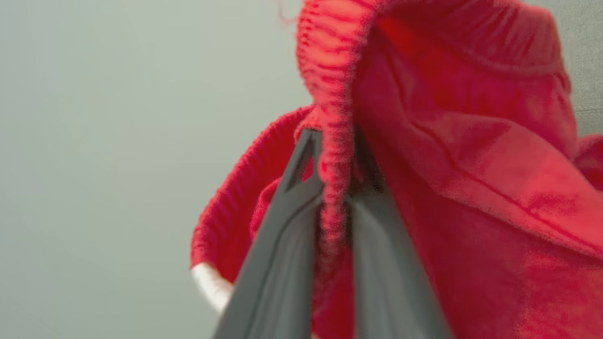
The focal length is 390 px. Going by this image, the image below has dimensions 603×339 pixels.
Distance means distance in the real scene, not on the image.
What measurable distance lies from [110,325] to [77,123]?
0.822 feet

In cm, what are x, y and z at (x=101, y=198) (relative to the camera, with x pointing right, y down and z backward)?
(-23.8, 3.4, -48.0)

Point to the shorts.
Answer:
(487,171)

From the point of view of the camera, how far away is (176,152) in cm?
53.0

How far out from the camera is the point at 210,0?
1.736 feet

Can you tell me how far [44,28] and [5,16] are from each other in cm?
3.6

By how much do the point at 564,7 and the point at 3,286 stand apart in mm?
800

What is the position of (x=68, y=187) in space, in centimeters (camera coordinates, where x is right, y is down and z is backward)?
(-26.6, 2.0, -45.8)

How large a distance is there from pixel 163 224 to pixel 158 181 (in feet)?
0.189

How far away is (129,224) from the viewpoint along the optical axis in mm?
506

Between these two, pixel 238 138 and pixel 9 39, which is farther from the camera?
pixel 238 138

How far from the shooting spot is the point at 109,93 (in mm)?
468

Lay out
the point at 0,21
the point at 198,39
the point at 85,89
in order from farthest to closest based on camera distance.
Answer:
the point at 198,39 > the point at 85,89 > the point at 0,21

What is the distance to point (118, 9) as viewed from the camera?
0.459 meters

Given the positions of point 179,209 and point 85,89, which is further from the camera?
point 179,209

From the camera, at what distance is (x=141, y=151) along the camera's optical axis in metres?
0.501

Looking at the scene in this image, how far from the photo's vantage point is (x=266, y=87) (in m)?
0.603

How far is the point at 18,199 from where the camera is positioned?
0.429 meters
